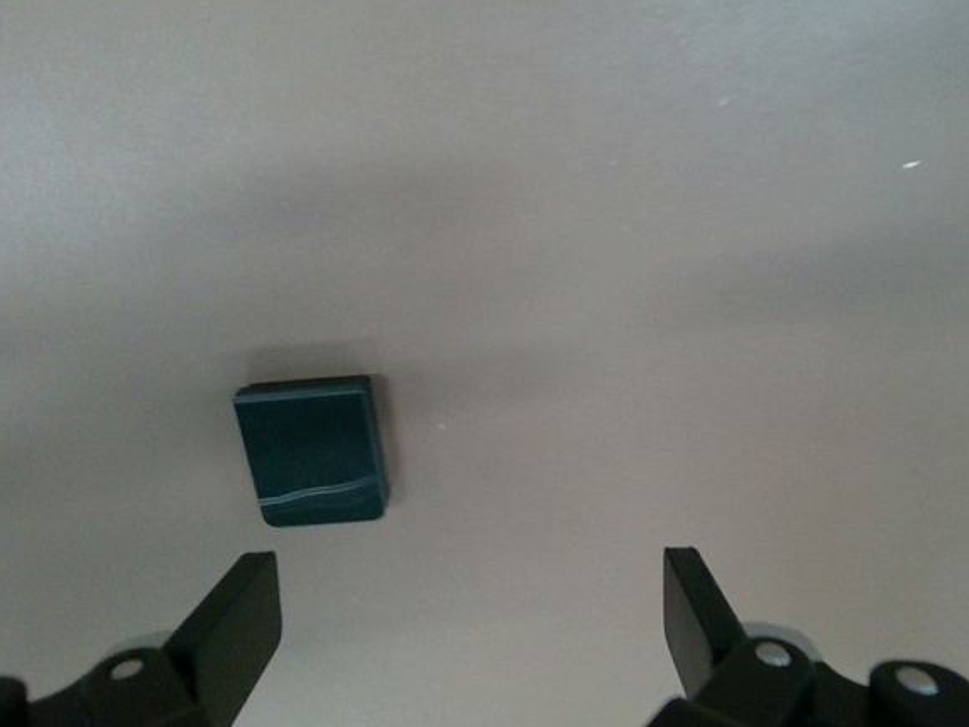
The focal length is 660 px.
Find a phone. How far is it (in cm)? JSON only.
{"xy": [313, 450], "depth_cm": 35.2}
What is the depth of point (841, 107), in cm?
30.9
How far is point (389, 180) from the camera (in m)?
0.323
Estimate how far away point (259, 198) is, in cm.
32.7
